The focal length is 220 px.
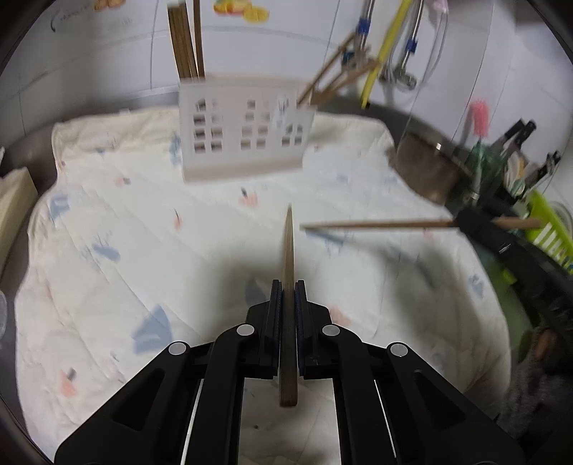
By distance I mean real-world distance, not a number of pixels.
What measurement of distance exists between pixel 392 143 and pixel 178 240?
54.2 cm

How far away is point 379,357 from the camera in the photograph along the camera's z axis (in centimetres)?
6.9

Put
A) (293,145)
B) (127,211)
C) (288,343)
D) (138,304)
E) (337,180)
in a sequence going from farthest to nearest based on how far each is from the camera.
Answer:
(337,180), (293,145), (127,211), (138,304), (288,343)

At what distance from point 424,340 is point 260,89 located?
33.5cm

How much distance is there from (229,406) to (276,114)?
29.4 centimetres

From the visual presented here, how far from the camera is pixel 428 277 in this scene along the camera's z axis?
9.33 inches

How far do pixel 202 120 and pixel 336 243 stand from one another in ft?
0.712

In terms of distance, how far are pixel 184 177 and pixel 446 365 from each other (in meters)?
0.408

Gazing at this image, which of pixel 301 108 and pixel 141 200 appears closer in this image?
pixel 141 200

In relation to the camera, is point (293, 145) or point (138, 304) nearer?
point (138, 304)

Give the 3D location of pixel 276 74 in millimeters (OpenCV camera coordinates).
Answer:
(-24, -301, 345)

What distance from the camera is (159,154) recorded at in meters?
0.312

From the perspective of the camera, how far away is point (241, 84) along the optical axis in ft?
0.683

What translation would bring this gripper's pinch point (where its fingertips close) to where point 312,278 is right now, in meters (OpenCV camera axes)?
(0.023, 0.012, 0.083)

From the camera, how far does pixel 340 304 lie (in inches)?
7.79

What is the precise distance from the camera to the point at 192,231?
0.743ft

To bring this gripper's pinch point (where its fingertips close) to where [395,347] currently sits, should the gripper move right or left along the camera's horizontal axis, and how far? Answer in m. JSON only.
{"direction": "right", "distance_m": 0.039}

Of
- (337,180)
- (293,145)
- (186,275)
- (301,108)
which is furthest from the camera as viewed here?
(337,180)

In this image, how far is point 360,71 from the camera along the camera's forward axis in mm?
230

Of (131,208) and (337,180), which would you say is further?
(337,180)

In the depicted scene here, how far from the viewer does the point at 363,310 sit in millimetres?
196

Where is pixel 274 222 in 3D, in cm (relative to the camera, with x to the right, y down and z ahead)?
(-1.6, -1.0, 25.8)

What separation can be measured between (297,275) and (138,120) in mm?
341

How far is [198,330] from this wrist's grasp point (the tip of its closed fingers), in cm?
9.1

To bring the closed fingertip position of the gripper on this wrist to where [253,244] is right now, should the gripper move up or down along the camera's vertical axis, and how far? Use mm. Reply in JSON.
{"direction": "up", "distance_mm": 21}

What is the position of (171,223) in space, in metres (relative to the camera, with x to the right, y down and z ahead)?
(-0.135, -0.009, 0.228)

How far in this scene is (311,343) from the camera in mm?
76
